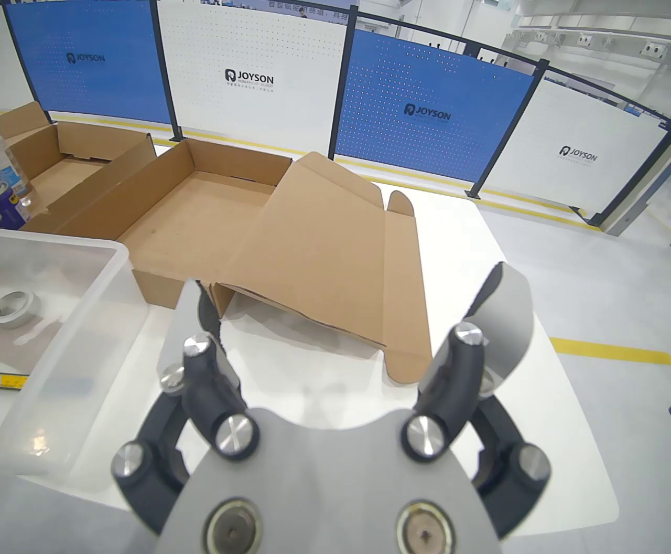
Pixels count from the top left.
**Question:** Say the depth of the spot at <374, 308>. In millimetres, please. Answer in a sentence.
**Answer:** The distance between the lens and the spot at <374, 308> is 324 mm.

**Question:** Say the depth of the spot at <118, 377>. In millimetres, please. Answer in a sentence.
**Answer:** Looking through the camera, the spot at <118, 377> is about 241 mm away.

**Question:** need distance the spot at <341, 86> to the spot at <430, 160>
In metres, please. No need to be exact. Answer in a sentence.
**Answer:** The segment joining the spot at <341, 86> and the spot at <430, 160> has a length of 1.01 m.

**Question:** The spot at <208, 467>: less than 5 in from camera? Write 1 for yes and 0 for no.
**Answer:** 1

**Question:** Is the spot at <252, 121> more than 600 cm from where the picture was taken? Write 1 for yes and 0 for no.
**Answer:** 0

